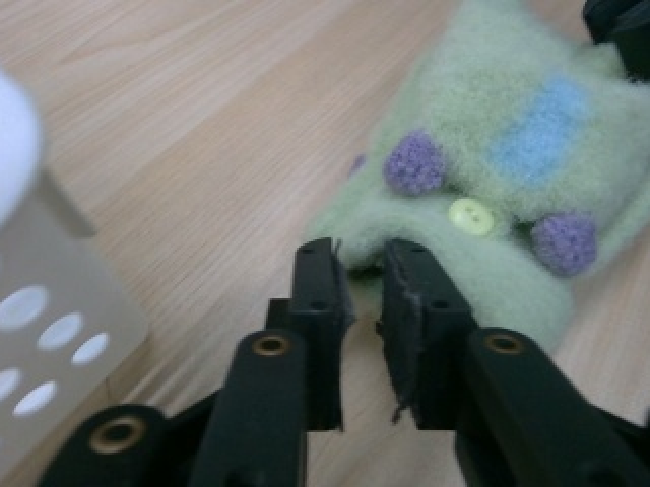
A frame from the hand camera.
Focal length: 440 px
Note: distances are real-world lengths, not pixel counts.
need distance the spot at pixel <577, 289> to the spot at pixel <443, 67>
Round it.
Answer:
8 cm.
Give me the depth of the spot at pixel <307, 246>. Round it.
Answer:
10 cm.
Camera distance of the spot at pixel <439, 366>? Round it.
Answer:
7 cm.
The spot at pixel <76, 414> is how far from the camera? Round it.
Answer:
12 cm.
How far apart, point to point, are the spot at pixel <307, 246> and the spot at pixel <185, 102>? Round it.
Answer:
11 cm.
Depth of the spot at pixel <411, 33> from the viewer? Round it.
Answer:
20 cm.
